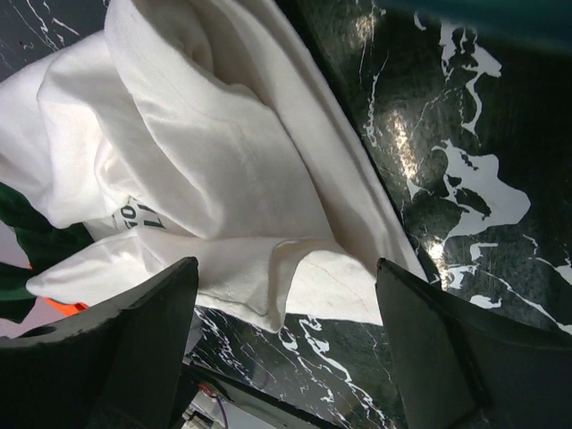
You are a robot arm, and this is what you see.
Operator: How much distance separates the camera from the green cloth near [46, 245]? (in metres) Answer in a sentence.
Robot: Looking through the camera, the green cloth near [46, 245] is about 0.430 m away.
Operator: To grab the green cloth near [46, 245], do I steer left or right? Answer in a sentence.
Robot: To center on the green cloth near [46, 245], the arm must translate left.
